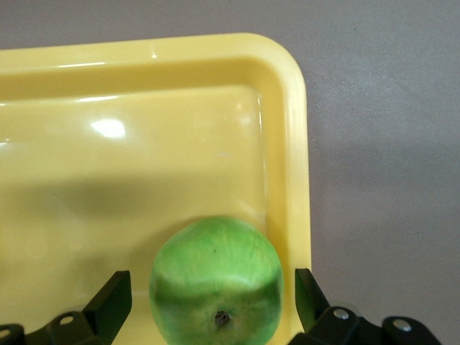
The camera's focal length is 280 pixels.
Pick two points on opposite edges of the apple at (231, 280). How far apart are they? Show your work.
Physical size ≈ 7.1 cm
Endpoints: (150, 280), (282, 280)
Size in the image = 282 − 150 = 132 px
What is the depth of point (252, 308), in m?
0.135
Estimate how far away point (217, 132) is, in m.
0.191
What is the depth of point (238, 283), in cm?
13.4
